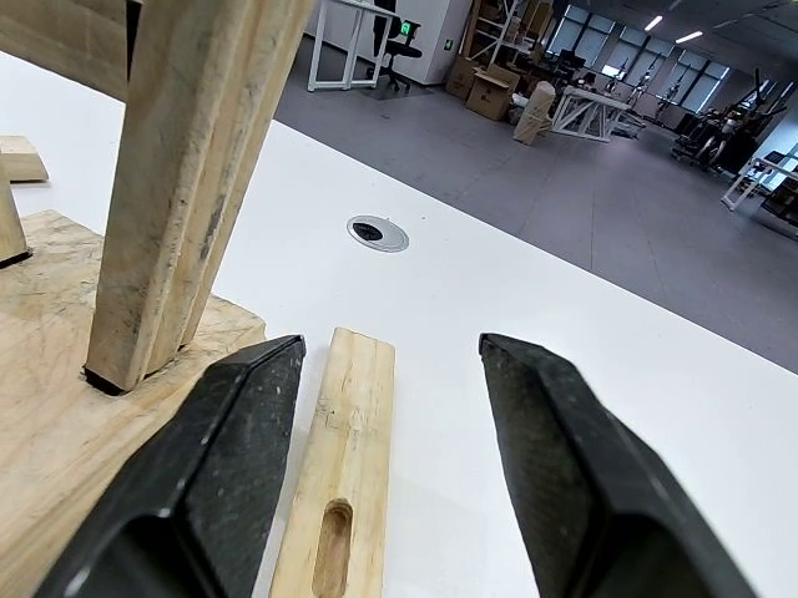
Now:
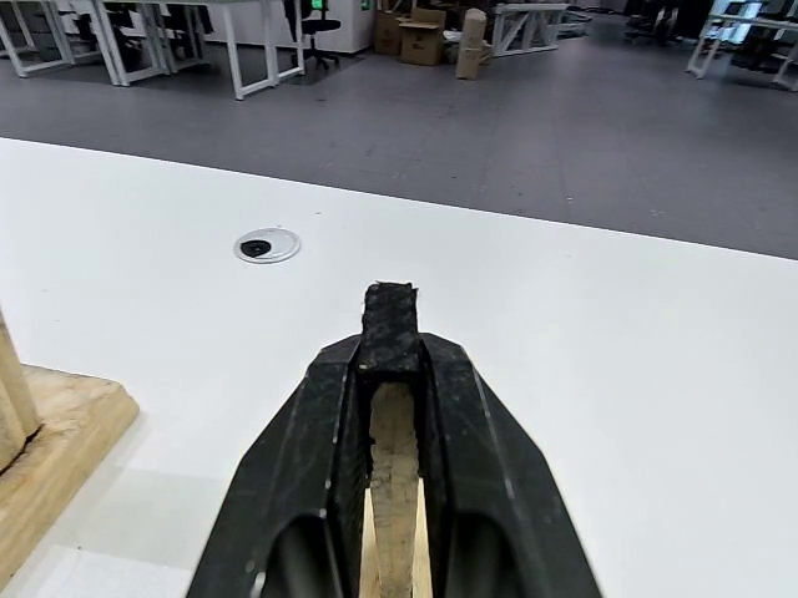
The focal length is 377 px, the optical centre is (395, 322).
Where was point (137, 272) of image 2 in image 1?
[258, 219]
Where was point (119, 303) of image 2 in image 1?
[240, 243]
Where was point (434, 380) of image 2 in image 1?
on the gripper
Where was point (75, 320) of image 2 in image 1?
hidden
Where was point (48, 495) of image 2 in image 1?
hidden
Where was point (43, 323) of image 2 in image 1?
hidden
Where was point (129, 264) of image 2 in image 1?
[249, 209]
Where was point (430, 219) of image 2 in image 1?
[528, 259]
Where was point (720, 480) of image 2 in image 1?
out of view
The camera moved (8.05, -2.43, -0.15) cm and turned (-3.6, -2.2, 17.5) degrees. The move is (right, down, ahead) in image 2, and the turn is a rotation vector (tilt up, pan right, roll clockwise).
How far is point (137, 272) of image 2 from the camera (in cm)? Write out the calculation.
Match in image 1: (258, 219)
Lens distortion: small
With the camera's turn undone = (258, 219) rotated by (3.6, 2.2, -17.5) degrees = (244, 239)
Shift in x = 244 - 137 = 107 px
Pixels from centre = 244 - 395 = -151 px
Depth = (focal length × move right - pixels from centre × move ahead) / shift = (377 × 8.05 - (-151) × (-0.15)) / 107 = (3034.85 - 22.65) / 107 = 3012.2 / 107 = 28.2 cm
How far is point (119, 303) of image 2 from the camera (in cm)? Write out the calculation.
Match in image 1: (240, 243)
Lens distortion: small
With the camera's turn undone = (240, 243) rotated by (3.6, 2.2, -17.5) degrees = (235, 268)
Shift in x = 235 - 119 = 116 px
Pixels from centre = 235 - 395 = -160 px
Depth = (focal length × move right - pixels from centre × move ahead) / shift = (377 × 8.05 - (-160) × (-0.15)) / 116 = (3034.85 - 24) / 116 = 3010.85 / 116 = 26.0 cm
